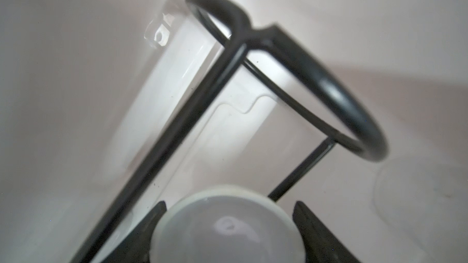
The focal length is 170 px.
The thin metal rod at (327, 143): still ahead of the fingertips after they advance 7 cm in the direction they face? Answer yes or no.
no
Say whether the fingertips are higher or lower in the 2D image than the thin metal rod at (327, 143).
The fingertips are lower in the 2D image.
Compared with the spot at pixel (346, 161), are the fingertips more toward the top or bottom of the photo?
The fingertips are nearer the bottom of the photo than the spot at pixel (346, 161).
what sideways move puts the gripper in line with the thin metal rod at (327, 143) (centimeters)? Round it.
Something like 7 cm right.
